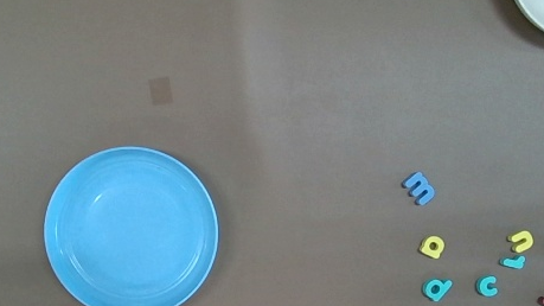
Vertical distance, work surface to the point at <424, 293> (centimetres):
0.0
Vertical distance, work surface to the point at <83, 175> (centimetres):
1.8
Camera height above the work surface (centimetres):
54.7
